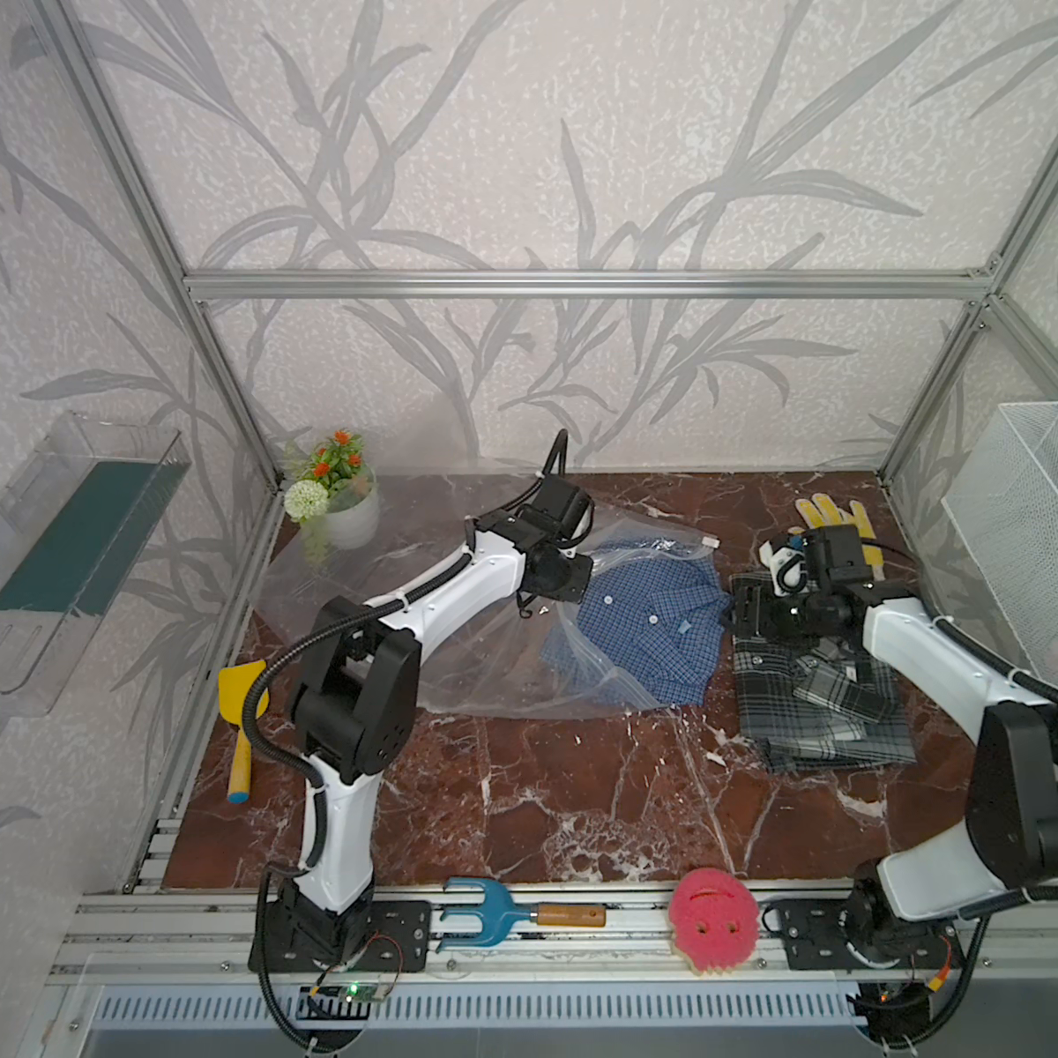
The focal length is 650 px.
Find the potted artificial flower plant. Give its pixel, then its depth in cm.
(337, 503), 100.7 cm
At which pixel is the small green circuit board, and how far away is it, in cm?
(339, 989), 71.7 cm
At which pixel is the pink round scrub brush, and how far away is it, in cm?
(714, 915), 73.3 cm
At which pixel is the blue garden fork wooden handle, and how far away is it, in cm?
(502, 916), 74.5 cm
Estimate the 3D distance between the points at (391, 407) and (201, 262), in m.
0.354
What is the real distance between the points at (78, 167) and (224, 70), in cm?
20.9
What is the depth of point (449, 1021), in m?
0.704
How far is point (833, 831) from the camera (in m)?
0.827
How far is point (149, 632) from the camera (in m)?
0.914
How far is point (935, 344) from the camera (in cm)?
106.5
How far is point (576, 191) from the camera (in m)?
0.883
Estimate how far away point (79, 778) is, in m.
0.784
